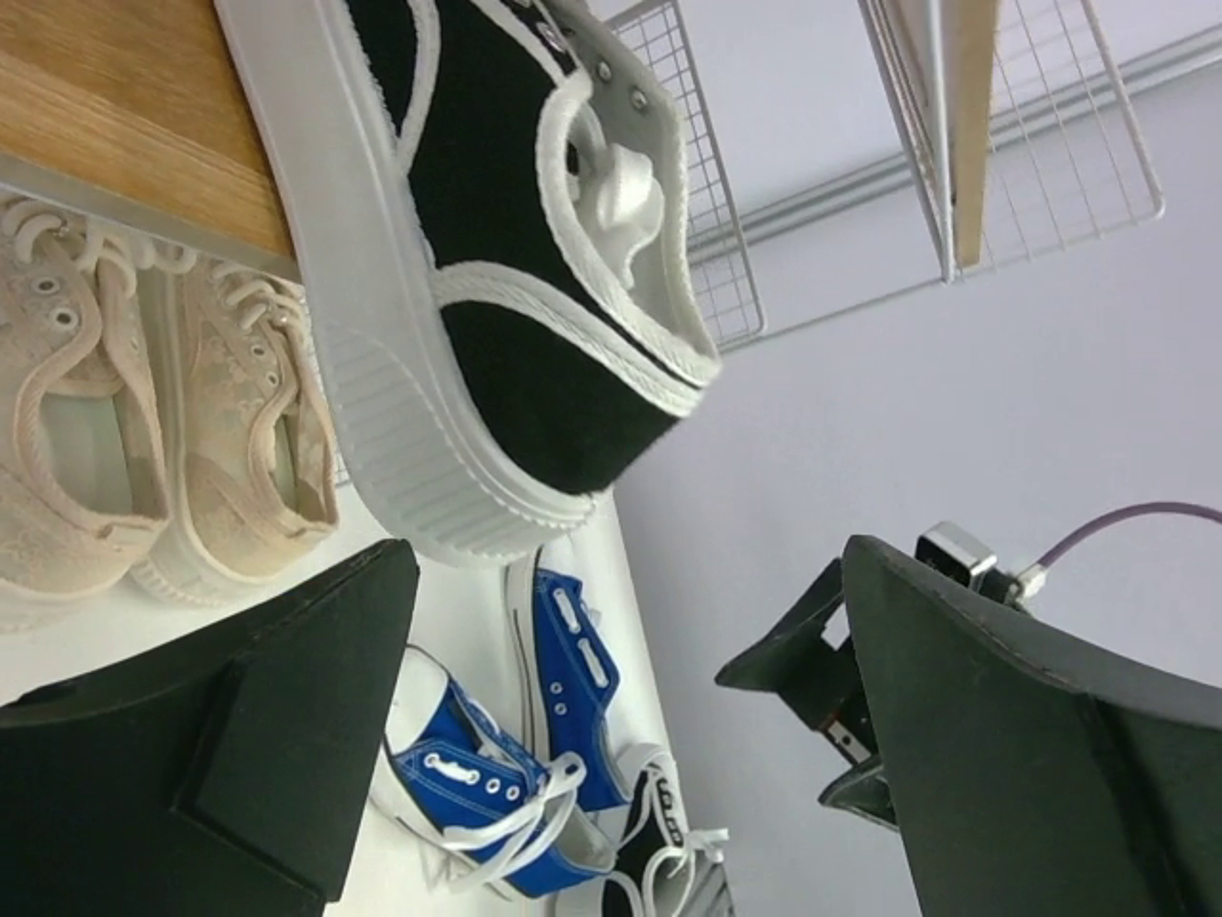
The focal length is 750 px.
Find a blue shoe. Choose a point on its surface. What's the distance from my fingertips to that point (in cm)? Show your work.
Where the fingertips would meet: at (625, 556), depth ≈ 14.9 cm
Blue shoe: at (569, 673), depth ≈ 62.9 cm
Ahead = object depth - fingertip depth = 62.9 - 14.9 = 48.0 cm
Right of the fingertips ≈ -4.4 cm
Down from the fingertips ≈ 16.1 cm
Distance = √(ahead² + right² + down²) = √(48.0² + (-4.4)² + 16.1²) = 50.8 cm
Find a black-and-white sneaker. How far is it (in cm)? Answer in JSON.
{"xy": [478, 153], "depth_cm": 16.3}
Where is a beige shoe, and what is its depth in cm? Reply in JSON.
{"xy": [243, 411], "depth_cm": 36.4}
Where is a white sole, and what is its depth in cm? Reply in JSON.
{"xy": [430, 472], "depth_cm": 17.3}
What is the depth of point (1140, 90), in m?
0.76
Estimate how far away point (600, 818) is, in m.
0.65
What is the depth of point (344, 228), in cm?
17.3
